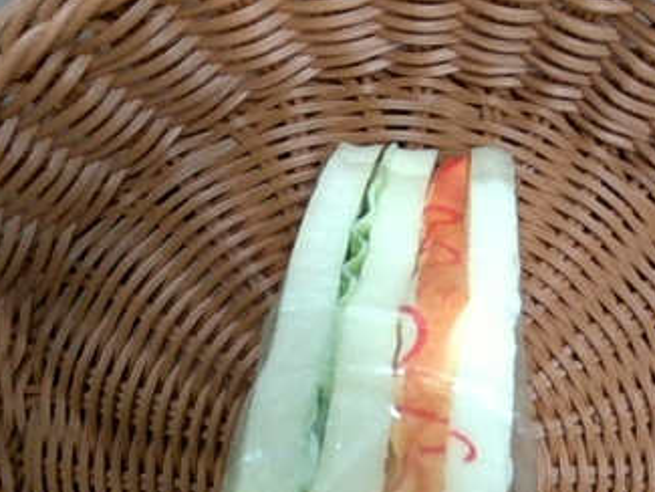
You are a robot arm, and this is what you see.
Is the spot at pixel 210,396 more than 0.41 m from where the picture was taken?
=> No
